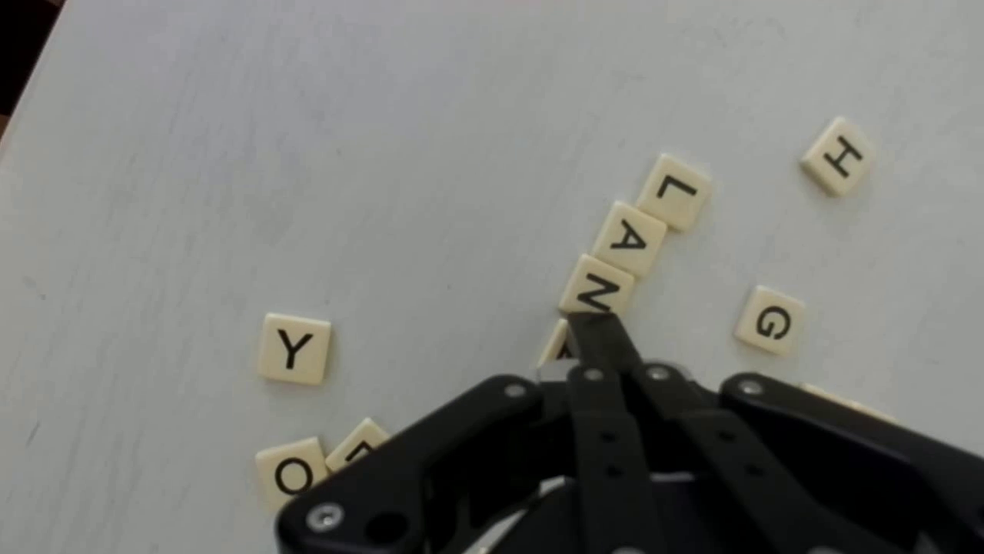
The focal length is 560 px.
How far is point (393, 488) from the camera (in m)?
0.09
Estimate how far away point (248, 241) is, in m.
0.16
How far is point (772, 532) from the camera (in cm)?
7.4
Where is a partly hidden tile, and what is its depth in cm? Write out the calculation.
Pixel: (292, 468)
Endpoints: (260, 482), (324, 465)
Span in the image = √((324 − 260)² + (482 − 465)²) = 66 px
Real span ≈ 1.9 cm
Distance from the camera = focal length × real span ÷ span in the image = 560 × 1.9 ÷ 66 = 16.1 cm
